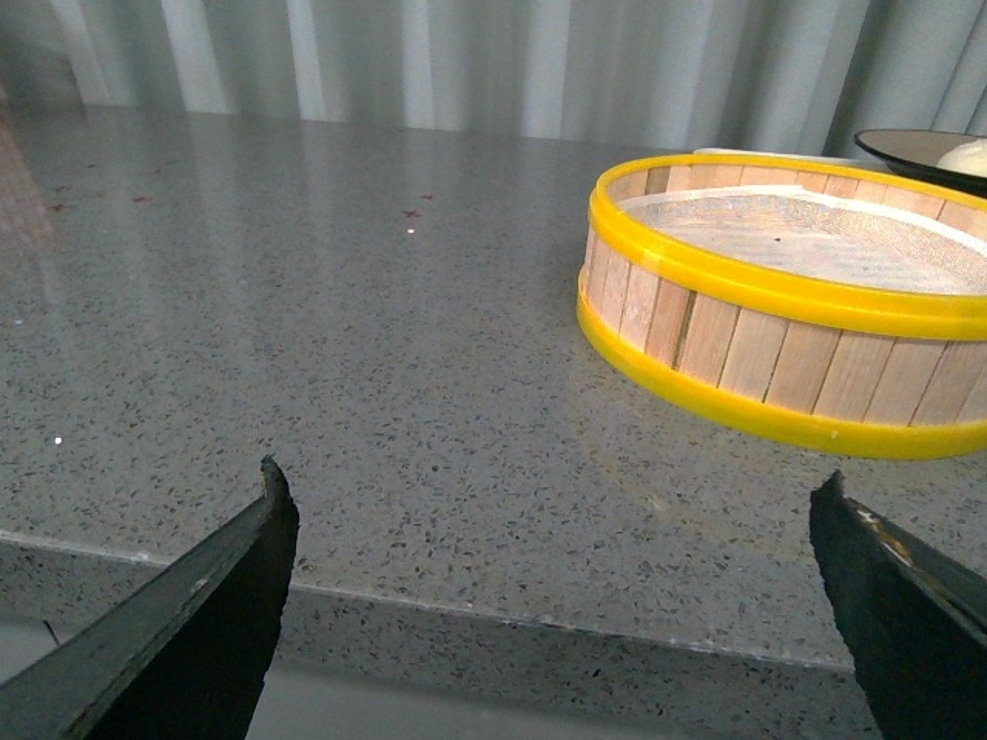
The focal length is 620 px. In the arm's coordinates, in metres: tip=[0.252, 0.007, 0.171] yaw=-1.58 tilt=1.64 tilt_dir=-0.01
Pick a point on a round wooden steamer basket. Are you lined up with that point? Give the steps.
Round wooden steamer basket: at (787, 295)
Spot straight below the gripper: below the picture
Offset right in the picture ≈ 0.095 m
Offset up in the picture ≈ 0.124 m
Picture right, in the arm's axes = (cos(yaw), sin(yaw)) = (cos(-1.58), sin(-1.58)) = (-0.009, -1.000)
Picture up, in the arm's axes = (-sin(yaw), cos(yaw)) = (1.000, -0.009)
Move = offset right × picture right + offset up × picture up = 0.095 × (-0.009, -1.000) + 0.124 × (1.000, -0.009) = (0.123, -0.096) m
New position = tip + move = (0.252, 0.007) + (0.123, -0.096) = (0.375, -0.089) m
Length of the move = √(0.123² + (-0.096)²) = 0.156 m
Lined up (within 0.02 m)? 0.156 ≥ 0.02, so no
